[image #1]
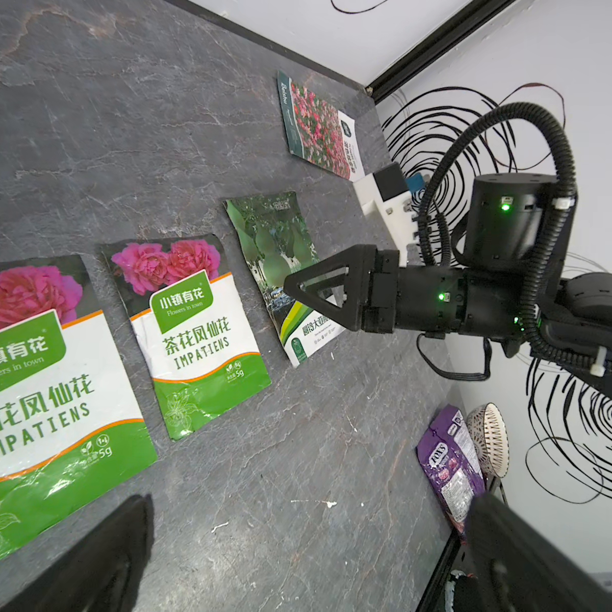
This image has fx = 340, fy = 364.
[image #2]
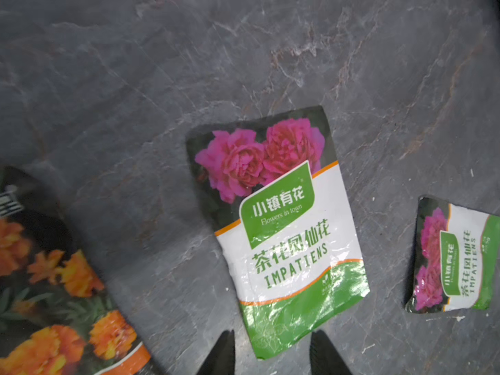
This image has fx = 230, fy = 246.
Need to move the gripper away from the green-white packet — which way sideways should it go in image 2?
left
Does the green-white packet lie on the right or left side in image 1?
left
